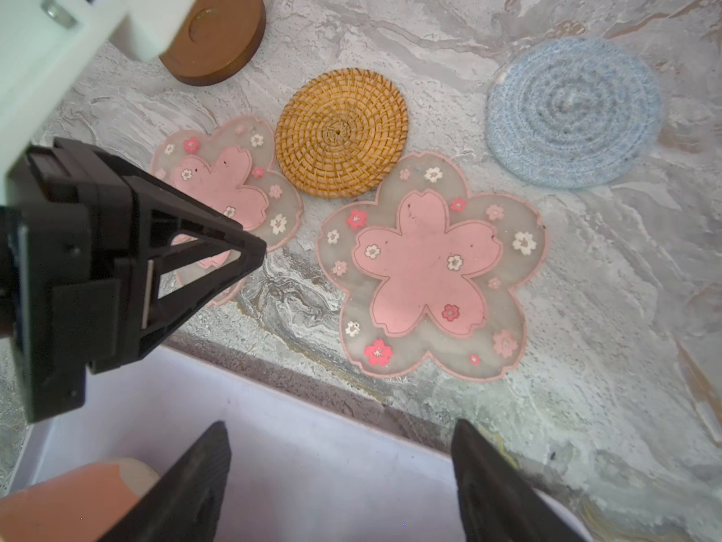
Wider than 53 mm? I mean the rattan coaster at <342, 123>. yes
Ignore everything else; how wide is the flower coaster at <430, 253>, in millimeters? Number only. 146
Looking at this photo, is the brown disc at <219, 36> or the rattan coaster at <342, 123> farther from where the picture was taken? brown disc
